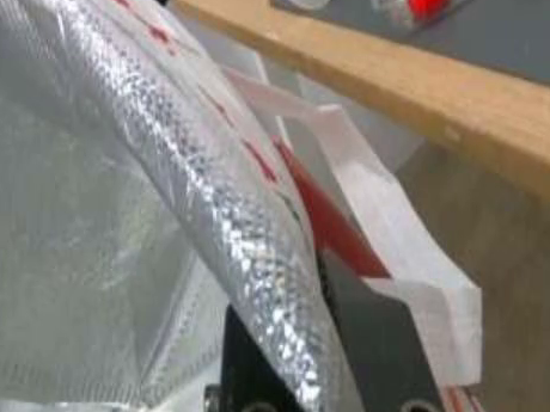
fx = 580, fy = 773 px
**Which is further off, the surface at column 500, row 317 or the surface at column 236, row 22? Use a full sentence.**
Depth comparison of the surface at column 500, row 317 and the surface at column 236, row 22: the farther is the surface at column 500, row 317.

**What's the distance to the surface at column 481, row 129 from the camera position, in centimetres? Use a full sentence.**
Measured from the camera, the surface at column 481, row 129 is 31.2 cm away.

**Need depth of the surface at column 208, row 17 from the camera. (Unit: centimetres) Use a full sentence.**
The surface at column 208, row 17 lies at roughly 76.0 cm from the camera.

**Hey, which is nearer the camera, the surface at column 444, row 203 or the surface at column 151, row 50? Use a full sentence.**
Between the surface at column 444, row 203 and the surface at column 151, row 50, the lens is nearest to the surface at column 151, row 50.

